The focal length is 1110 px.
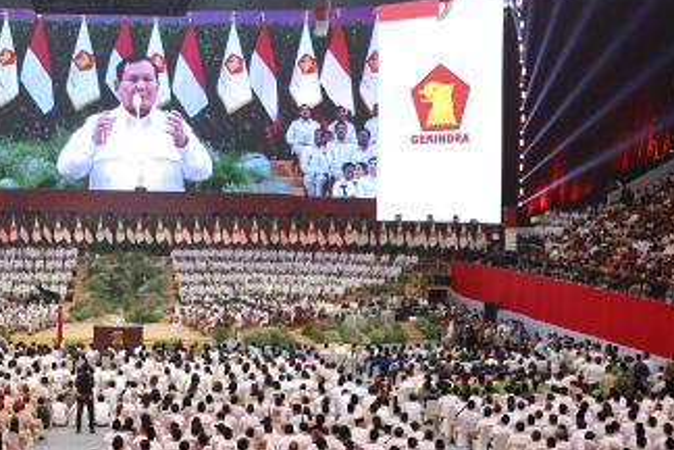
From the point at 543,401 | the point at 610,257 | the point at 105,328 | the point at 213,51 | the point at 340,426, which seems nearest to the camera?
the point at 340,426

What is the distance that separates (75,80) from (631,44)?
76.9 ft

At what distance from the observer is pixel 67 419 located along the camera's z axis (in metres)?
20.9

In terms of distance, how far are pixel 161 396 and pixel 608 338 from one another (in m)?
12.9

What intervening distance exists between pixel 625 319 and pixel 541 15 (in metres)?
18.9

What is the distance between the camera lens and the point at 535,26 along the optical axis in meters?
43.5

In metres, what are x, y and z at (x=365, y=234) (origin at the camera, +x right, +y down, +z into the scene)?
(0.93, 0.32, 40.69)

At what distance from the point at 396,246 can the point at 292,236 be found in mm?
3982

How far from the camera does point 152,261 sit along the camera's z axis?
38.8 meters

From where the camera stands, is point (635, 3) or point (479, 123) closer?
point (479, 123)

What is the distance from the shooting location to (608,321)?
28.2m

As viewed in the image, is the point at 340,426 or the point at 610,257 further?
the point at 610,257

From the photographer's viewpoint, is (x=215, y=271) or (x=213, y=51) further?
(x=213, y=51)

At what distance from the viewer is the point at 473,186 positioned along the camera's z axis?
37.0 metres

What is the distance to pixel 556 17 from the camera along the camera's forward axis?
143ft

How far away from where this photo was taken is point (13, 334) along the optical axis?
3064cm

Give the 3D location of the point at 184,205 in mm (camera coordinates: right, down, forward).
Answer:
(-6043, -778, 43678)

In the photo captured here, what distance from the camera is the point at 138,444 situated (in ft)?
49.4

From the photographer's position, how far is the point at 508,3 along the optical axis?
4228cm

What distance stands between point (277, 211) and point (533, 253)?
11262mm

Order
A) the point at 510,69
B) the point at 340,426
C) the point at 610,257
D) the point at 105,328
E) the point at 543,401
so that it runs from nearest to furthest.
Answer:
1. the point at 340,426
2. the point at 543,401
3. the point at 105,328
4. the point at 610,257
5. the point at 510,69

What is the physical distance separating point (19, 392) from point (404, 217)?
21256 millimetres

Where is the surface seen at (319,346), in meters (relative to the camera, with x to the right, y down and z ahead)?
(-0.52, 3.24, 30.21)
